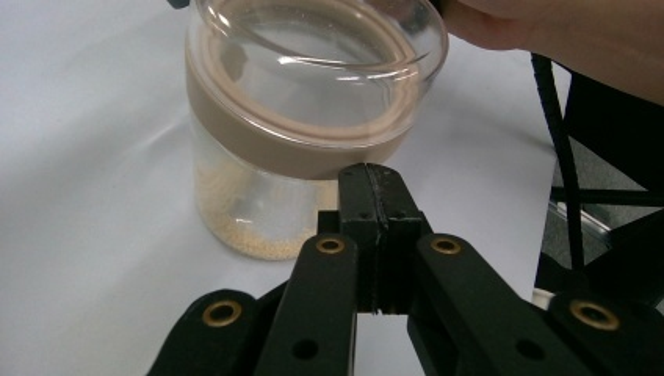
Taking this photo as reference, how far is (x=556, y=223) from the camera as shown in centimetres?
121.2

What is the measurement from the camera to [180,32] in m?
0.231

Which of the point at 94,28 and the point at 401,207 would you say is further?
the point at 94,28

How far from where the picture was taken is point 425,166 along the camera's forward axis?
23.2cm

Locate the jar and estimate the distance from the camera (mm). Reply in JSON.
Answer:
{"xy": [259, 118], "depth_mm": 103}

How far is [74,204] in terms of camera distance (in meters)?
0.157

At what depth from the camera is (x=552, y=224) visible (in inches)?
47.37

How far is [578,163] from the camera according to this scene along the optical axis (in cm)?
138.8

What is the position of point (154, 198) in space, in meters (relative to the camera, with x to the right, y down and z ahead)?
(-0.089, 0.005, 0.169)

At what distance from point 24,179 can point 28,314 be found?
6.3 cm

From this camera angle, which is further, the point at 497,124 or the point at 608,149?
the point at 608,149

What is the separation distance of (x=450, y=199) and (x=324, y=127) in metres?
0.141

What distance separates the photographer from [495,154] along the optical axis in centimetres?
25.8

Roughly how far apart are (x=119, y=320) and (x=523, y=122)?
311 millimetres

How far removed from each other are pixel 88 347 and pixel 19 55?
6.52 inches

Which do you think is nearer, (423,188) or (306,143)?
(306,143)

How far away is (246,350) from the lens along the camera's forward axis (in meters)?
0.054

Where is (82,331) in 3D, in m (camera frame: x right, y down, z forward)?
(-0.099, 0.057, 0.134)
